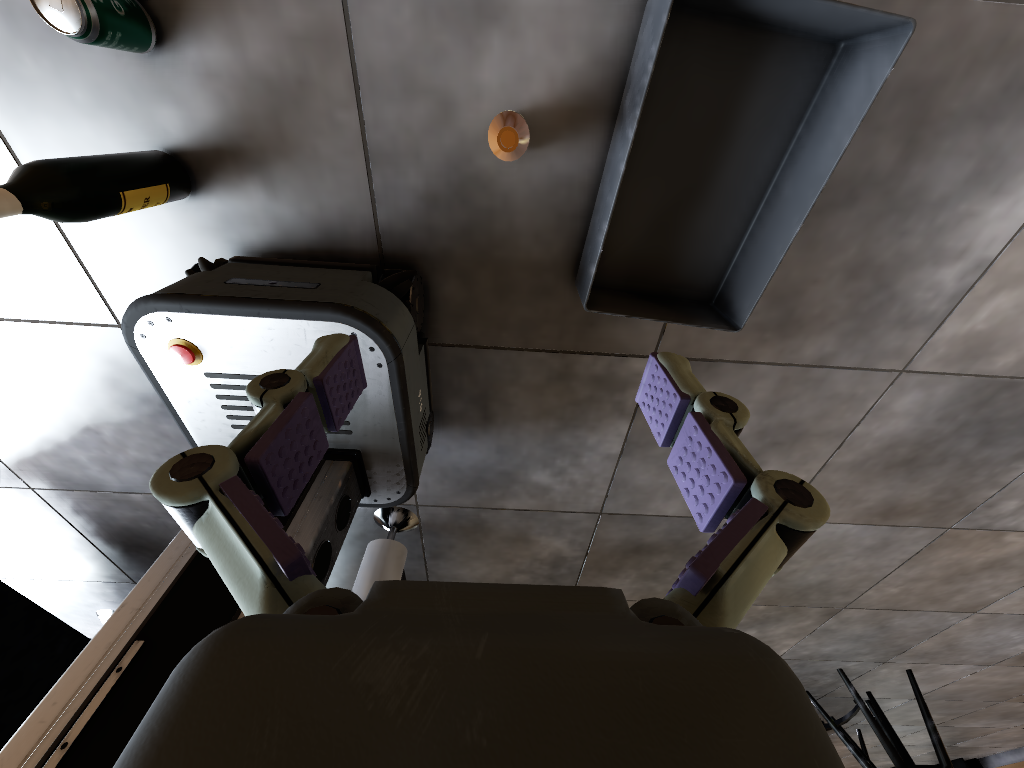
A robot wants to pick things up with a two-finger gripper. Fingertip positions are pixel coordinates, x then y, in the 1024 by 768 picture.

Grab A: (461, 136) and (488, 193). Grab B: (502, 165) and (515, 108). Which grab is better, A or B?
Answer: B

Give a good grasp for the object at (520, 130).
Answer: [[485, 125], [531, 150]]

